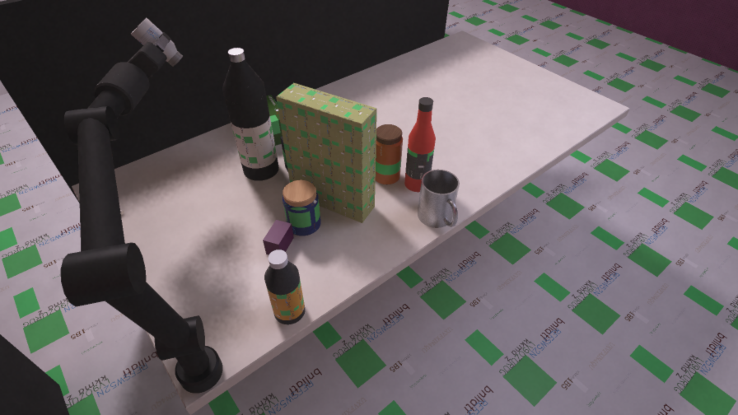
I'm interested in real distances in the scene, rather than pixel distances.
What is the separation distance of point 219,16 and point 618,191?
5.996 ft

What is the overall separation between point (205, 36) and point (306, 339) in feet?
3.255

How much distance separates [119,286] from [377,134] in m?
0.672

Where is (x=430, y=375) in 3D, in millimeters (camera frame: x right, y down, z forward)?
(198, 544, 1448)

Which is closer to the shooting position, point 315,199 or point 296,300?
point 296,300

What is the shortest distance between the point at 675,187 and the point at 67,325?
2578 mm

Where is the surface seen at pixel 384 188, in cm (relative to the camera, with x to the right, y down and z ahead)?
(3.7, -4.4, 107.7)

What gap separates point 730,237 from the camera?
1.870 m

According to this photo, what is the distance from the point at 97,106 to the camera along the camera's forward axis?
2.296 ft

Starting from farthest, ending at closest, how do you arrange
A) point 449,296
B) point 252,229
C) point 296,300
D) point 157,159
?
point 449,296 → point 157,159 → point 252,229 → point 296,300

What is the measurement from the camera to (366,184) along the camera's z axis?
934 mm

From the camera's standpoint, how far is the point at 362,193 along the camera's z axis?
0.934 meters

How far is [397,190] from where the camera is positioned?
3.520ft

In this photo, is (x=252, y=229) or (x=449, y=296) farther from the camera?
(x=449, y=296)

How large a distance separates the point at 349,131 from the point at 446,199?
0.823ft

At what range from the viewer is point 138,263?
46.1cm

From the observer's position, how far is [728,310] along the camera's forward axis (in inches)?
63.95

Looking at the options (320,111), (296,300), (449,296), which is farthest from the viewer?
(449,296)

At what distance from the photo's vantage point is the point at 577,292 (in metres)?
1.674

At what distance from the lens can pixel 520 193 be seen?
2.045 meters

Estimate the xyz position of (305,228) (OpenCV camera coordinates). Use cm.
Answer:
(-13.5, 4.4, 94.7)

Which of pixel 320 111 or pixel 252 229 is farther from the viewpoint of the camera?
pixel 252 229

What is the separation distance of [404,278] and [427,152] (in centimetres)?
82.6
